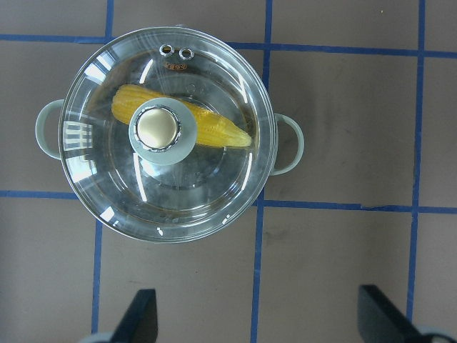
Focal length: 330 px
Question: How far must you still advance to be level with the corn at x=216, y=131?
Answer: Approximately 264 mm.

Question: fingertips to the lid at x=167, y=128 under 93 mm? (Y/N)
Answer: N

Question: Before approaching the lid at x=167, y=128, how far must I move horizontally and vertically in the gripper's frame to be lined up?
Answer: The sideways and vertical offset from the gripper's axis to the lid at x=167, y=128 is 71 mm left and 85 mm up.

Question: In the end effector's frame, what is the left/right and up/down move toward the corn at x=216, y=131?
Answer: 30 mm left and 84 mm up to line up with the corn at x=216, y=131.

